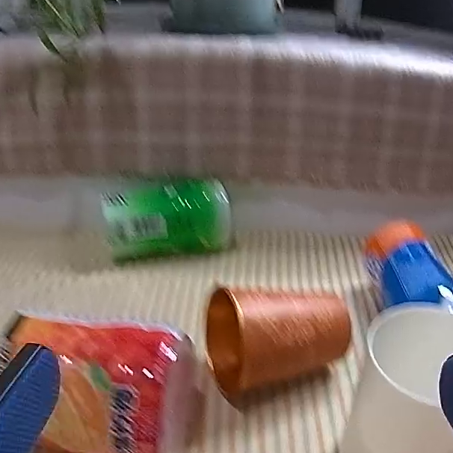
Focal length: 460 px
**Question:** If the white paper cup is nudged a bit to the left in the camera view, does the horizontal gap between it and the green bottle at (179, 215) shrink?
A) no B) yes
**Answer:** B

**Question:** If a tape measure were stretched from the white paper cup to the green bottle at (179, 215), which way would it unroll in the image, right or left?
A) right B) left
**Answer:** B

